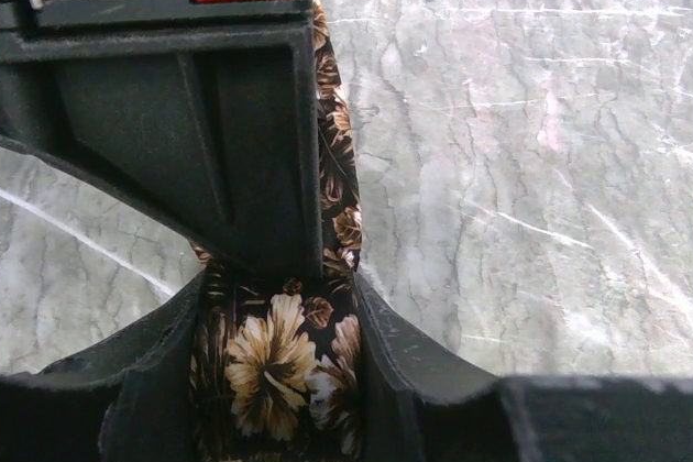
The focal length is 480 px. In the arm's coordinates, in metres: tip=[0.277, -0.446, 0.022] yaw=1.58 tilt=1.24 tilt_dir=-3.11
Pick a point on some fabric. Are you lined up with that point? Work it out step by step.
Fabric: at (275, 394)
Where the gripper would land if lowered straight down: (290, 287)
Gap right in the picture ≈ 0.001 m
Gap up in the picture ≈ -0.034 m
Picture right, in the arm's axes = (cos(yaw), sin(yaw)) = (cos(1.58), sin(1.58)) = (-0.009, 1.000)
Picture up, in the arm's axes = (-sin(yaw), cos(yaw)) = (-1.000, -0.009)
Move = gap right × picture right + gap up × picture up = 0.001 × (-0.009, 1.000) + (-0.034) × (-1.000, -0.009) = (0.034, 0.001) m
New position = tip + move = (0.277, -0.446) + (0.034, 0.001) = (0.311, -0.445) m
Distance to move = √(0.034² + 0.001²) = 0.034 m
Lined up (within 0.02 m)? 0.034 ≥ 0.02, so no
